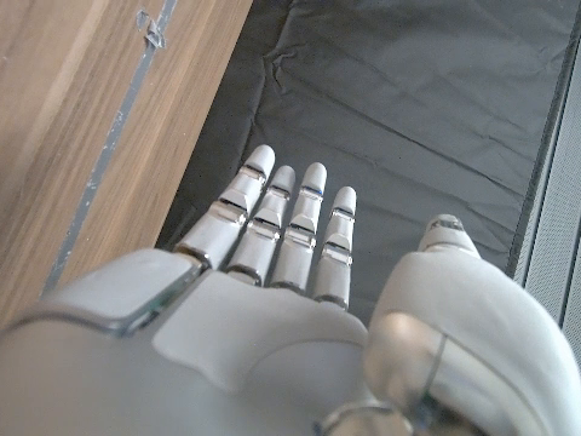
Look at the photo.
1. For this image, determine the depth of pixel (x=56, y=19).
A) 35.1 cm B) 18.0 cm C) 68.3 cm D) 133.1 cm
B
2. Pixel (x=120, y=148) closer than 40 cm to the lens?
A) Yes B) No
A
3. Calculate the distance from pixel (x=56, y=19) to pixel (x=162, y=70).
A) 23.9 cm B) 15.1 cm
B
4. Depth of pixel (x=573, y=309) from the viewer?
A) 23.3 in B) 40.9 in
B
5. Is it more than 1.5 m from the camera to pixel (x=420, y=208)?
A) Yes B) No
B
